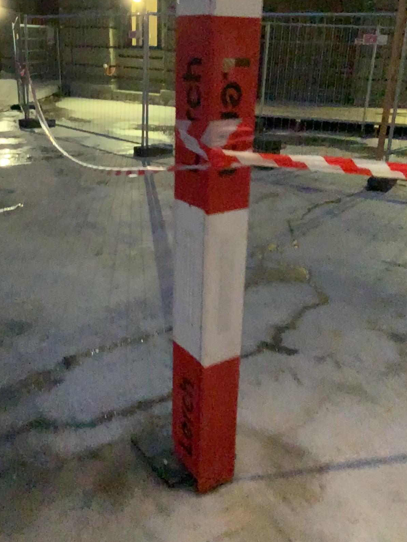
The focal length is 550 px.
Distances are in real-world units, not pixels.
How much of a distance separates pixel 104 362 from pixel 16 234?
7.24ft

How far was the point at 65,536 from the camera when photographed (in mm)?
1728

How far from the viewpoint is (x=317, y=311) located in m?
3.42

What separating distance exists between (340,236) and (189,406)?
345 centimetres

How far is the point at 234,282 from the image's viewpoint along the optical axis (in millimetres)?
1641

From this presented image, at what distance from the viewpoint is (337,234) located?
499 cm

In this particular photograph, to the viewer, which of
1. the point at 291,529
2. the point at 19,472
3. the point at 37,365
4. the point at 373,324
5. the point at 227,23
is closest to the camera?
the point at 227,23

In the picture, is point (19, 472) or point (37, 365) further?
point (37, 365)

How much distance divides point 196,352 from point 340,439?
36.9 inches

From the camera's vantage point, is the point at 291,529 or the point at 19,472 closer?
the point at 291,529

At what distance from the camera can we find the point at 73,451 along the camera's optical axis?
2.09 metres

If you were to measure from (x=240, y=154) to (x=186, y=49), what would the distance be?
30 centimetres

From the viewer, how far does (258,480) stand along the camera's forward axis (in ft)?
6.62

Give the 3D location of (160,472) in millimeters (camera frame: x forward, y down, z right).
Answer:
(2011, 740, -157)

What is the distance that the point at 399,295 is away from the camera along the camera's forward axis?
3.72 m

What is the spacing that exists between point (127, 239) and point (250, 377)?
2274 millimetres

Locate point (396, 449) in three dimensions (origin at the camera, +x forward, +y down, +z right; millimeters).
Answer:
(2222, 720, 779)

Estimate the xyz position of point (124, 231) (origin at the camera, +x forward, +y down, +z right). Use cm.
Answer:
(482, -35, -70)

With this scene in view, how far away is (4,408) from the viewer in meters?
2.31

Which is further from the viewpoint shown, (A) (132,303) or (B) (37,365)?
(A) (132,303)

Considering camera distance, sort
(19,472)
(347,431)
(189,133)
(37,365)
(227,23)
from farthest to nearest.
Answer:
(37,365) → (347,431) → (19,472) → (189,133) → (227,23)

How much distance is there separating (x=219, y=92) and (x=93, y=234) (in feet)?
11.3

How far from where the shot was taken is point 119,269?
3.91 metres
